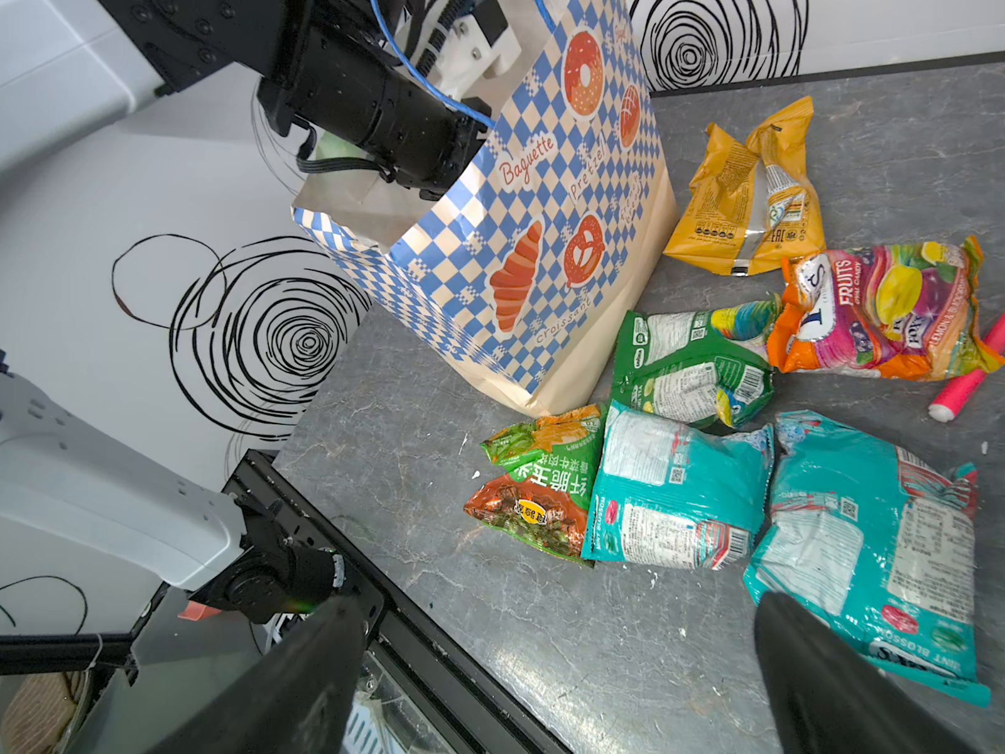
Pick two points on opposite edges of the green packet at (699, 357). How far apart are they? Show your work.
True size ≈ 14.8 cm
Edges: (616, 351), (768, 363)
Size in the image = √((768 − 616)² + (363 − 351)²) = 152 px
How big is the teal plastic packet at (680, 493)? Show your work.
True size ≈ 13.1 cm
Edges: (596, 479), (764, 507)
Size in the image = √((764 − 596)² + (507 − 479)²) = 170 px
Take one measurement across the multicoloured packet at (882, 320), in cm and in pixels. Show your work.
True size ≈ 10.4 cm
Edges: (875, 246), (888, 377)
Size in the image = √((888 − 875)² + (377 − 246)²) = 132 px
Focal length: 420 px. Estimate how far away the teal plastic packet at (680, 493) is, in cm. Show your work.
Depth = focal length × true size ÷ size in the image = 420 × 13.1 ÷ 170 = 32.4 cm
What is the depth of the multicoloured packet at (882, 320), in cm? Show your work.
Depth = focal length × true size ÷ size in the image = 420 × 10.4 ÷ 132 = 33.1 cm
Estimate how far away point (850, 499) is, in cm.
28.5
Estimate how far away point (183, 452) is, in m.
0.618
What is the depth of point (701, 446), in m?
0.328
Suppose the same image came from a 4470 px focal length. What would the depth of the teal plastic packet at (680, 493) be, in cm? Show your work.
Depth = focal length × true size ÷ size in the image = 4470 × 13.1 ÷ 170 = 344.5 cm
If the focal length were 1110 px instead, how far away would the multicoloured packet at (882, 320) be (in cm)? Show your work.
Depth = focal length × true size ÷ size in the image = 1110 × 10.4 ÷ 132 = 87.5 cm
